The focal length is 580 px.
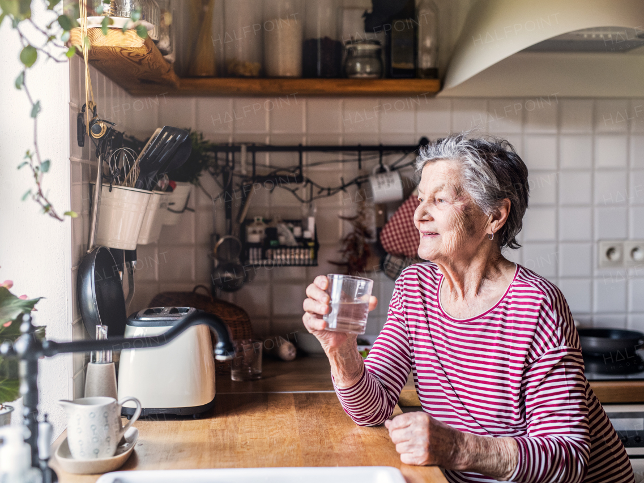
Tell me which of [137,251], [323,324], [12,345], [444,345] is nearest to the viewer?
[12,345]

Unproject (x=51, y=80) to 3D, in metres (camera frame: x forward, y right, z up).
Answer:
(1.22, -0.56, 0.33)

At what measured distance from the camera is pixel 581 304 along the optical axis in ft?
6.94

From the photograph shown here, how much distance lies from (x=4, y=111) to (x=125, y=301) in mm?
562

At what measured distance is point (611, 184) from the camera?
2.11 meters

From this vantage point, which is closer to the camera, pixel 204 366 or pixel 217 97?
pixel 204 366

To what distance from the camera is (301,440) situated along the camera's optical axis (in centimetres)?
114

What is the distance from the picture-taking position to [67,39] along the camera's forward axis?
3.57ft

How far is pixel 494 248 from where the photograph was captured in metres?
1.31

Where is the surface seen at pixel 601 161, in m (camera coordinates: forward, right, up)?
(2.10, 1.03, 0.29)

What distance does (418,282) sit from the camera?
1383mm

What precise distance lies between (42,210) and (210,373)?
493 mm

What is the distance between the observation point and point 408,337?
52.6 inches

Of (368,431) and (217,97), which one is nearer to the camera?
(368,431)

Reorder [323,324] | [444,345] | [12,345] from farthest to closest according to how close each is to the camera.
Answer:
[444,345], [323,324], [12,345]

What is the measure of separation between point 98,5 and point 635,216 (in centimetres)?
189

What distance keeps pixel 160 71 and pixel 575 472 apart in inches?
53.9

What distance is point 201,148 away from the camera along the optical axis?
1.84 metres

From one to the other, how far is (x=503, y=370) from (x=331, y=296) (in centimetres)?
41

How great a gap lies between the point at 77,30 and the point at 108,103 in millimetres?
427

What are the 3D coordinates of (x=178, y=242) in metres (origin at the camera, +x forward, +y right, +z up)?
(2.00, -0.49, 0.00)

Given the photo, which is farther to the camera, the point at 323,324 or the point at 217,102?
the point at 217,102

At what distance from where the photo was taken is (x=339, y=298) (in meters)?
1.04
